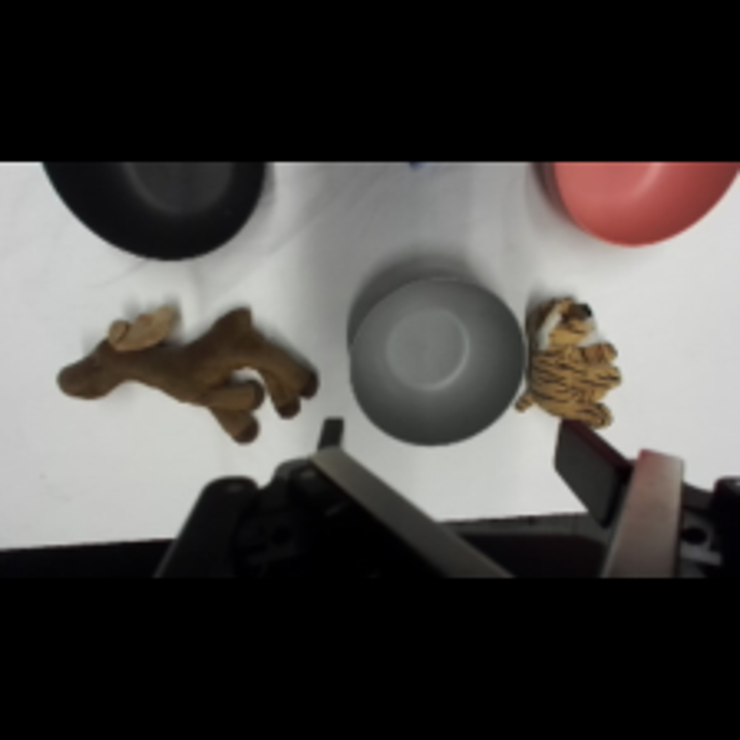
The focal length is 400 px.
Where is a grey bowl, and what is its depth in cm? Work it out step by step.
Position in the image: (437, 361)
Edge pixels: (351, 363), (523, 363)
Size in the image = 523 - 351 = 172 px
Physical size ~ 17.3 cm
Distance = focal length * physical size / size in the image = 400 * 17.3 / 172 = 40.2 cm
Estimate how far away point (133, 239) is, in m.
0.349
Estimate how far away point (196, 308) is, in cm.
41.5
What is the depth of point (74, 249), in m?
0.390
